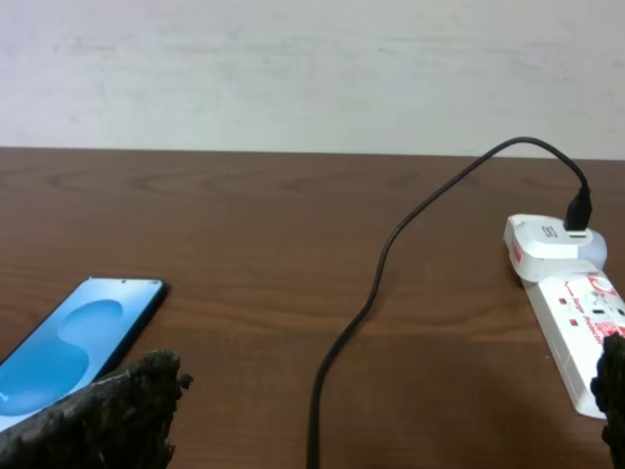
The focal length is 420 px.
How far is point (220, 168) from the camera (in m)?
0.567
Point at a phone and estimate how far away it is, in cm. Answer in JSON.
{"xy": [80, 343], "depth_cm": 29.9}
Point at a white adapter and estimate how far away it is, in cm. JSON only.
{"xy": [556, 255], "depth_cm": 32.3}
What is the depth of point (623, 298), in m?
0.353
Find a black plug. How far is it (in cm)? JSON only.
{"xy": [580, 209], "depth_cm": 32.9}
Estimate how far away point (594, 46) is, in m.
0.520
